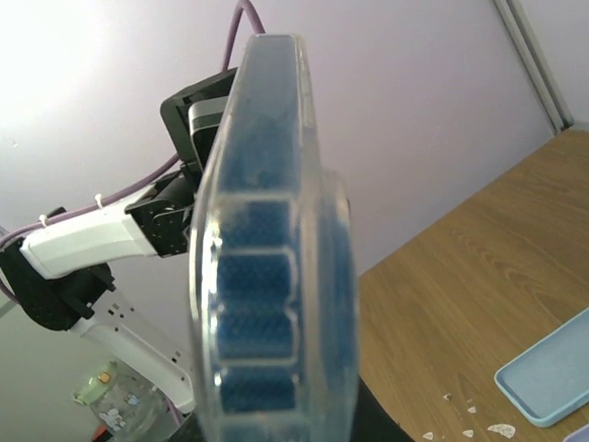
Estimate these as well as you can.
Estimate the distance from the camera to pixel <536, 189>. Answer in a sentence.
The scene depth at pixel <536, 189> is 676mm.
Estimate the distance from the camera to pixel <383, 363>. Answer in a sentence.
The scene depth at pixel <383, 363> is 589mm.
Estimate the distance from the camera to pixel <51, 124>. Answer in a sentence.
The scene depth at pixel <51, 124> is 710mm.
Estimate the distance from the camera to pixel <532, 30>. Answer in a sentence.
The scene depth at pixel <532, 30> is 721mm.
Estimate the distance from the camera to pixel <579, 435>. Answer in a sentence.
The scene depth at pixel <579, 435> is 365mm.
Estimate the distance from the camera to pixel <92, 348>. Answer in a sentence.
The scene depth at pixel <92, 348> is 901mm.
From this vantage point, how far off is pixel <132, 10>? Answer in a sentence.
The distance from the camera to pixel <132, 10> is 664mm.
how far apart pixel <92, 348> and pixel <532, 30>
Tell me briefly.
Straight-line distance, pixel <92, 348> to pixel <532, 30>: 1118mm.
